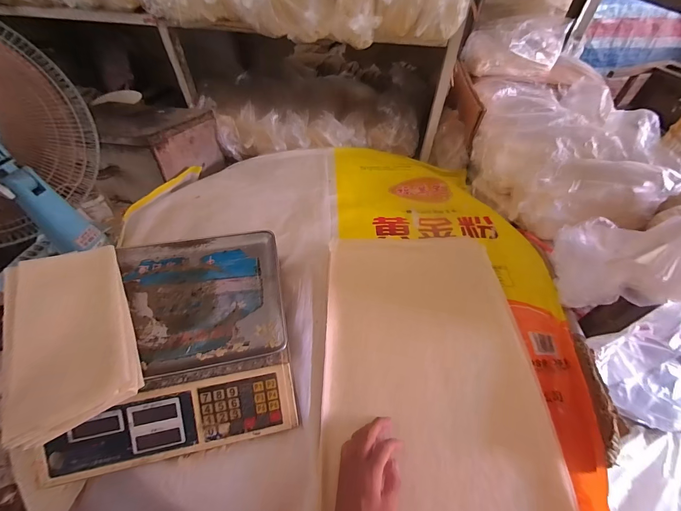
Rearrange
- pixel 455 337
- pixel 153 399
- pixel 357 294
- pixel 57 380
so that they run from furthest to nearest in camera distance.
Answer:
pixel 357 294
pixel 455 337
pixel 153 399
pixel 57 380

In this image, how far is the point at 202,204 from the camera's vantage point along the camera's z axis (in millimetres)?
731

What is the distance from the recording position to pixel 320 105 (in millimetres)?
918

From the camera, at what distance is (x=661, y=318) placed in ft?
1.43

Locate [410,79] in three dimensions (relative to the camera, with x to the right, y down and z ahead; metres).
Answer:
(0.246, -0.620, 1.042)

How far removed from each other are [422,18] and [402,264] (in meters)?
0.50

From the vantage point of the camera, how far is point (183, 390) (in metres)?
0.40

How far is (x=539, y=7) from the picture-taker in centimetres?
109.3

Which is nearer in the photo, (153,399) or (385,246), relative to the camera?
(153,399)

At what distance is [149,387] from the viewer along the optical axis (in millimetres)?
396

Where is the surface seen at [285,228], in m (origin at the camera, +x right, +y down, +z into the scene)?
(-0.119, -0.058, 0.645)

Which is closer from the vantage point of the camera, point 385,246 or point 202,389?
point 202,389

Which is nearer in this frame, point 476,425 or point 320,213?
point 476,425

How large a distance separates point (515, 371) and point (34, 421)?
2.034ft

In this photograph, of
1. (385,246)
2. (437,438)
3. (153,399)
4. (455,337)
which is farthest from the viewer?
(385,246)

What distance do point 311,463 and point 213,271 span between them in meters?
0.32

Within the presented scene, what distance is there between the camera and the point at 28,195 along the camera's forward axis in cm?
52.2

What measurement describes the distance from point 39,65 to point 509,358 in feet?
3.27

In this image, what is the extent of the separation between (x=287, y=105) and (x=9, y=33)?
56.9 cm

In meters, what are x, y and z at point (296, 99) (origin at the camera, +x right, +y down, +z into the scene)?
(-0.135, -0.481, 0.914)

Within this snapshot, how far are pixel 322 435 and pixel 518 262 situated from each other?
19.70 inches

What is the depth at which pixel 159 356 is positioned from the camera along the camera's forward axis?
0.40 metres

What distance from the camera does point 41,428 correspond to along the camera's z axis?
30.6 centimetres
